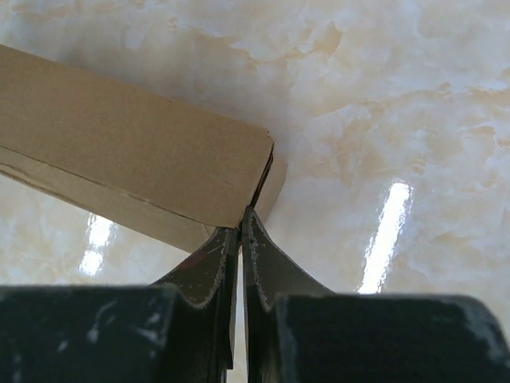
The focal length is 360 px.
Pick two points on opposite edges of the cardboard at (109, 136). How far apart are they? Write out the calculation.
Physical size ~ 5.7 cm
Edges: (86, 209), (127, 85)
Size in the image = sqrt((127 - 86)**2 + (209 - 85)**2) = 131 px
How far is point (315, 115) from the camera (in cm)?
23.5
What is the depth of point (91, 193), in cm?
14.1
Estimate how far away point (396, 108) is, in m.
0.23
